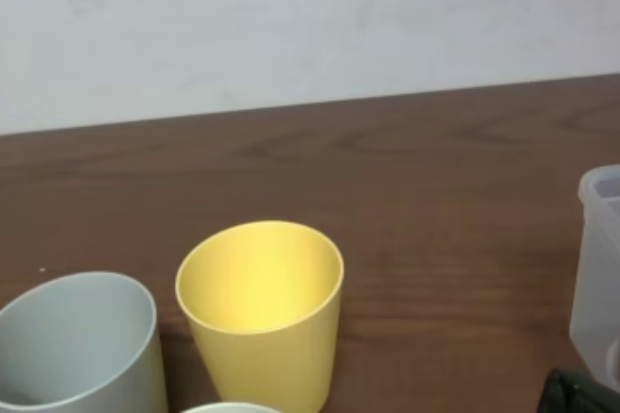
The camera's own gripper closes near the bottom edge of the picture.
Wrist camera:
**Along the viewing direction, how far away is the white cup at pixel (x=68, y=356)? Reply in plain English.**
The depth of the white cup at pixel (x=68, y=356) is 28.1 cm.

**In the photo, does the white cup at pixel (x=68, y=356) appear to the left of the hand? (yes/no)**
Yes.

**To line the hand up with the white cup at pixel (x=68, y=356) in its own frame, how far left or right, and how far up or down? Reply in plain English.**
Aligning the claw with the white cup at pixel (x=68, y=356) in the gripper's frame takes 9.3 cm left and 12.1 cm down.

